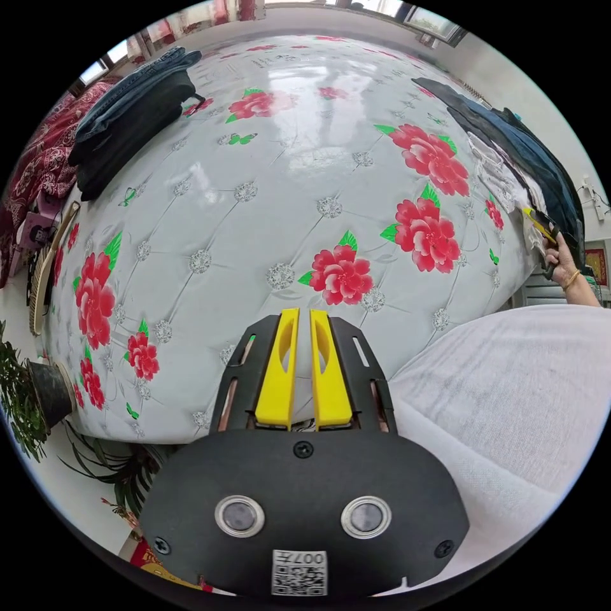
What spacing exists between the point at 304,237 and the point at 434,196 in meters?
0.241

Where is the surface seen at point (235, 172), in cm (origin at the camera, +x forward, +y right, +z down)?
(20.8, -10.7, -20.5)

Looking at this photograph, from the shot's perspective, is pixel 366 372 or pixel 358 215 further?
pixel 358 215

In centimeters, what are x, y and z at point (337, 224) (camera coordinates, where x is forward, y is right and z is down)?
(21.7, 3.9, -11.2)

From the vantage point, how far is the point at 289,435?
0.164 feet

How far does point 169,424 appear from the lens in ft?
0.670

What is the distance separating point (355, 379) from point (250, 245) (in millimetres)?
203

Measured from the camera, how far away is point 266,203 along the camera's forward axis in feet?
0.696

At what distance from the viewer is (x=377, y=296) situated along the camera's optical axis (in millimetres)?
218

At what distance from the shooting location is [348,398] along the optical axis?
0.068m

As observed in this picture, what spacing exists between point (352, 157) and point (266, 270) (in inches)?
8.83

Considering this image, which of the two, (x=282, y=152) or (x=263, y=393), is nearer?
(x=263, y=393)

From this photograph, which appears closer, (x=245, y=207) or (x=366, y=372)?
(x=366, y=372)

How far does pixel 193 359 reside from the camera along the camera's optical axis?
21.0 centimetres

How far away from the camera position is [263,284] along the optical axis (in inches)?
8.46

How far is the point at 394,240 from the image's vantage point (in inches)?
8.68

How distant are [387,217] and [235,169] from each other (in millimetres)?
238

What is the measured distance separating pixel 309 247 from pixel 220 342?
6.49 inches

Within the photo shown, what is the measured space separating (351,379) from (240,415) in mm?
49

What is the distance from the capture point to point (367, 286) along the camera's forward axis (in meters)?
0.218

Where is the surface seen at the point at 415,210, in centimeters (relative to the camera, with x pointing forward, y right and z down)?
(22.1, 16.7, -15.3)
